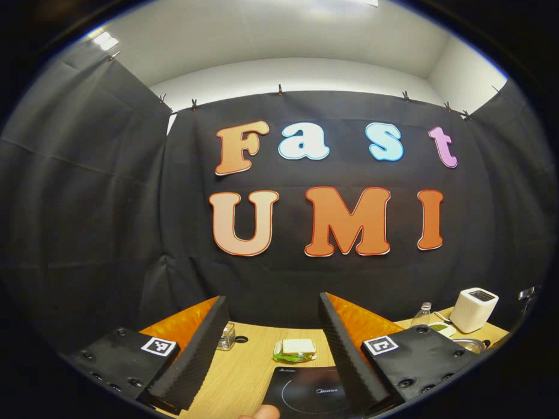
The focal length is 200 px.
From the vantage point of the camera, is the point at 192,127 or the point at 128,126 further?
the point at 192,127

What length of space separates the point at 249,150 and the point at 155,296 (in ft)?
2.903

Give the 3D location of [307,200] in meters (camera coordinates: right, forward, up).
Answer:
(0.113, 0.761, 0.039)

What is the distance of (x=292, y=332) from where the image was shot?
0.628m

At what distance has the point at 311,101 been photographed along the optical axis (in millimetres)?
865

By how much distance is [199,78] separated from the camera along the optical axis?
1481 millimetres

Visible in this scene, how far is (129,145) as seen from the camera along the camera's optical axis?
2.060 ft

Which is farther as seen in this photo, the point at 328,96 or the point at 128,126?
the point at 328,96

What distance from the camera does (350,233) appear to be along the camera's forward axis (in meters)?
0.700

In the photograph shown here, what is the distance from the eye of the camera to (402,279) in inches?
24.98

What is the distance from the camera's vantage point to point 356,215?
0.706m

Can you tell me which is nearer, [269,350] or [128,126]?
[269,350]

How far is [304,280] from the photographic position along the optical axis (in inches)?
27.89

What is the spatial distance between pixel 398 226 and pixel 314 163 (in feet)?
1.518

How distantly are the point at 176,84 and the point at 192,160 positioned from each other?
1648mm

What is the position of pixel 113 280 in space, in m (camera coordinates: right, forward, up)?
(-0.599, 0.455, -0.297)

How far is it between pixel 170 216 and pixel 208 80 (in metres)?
1.669
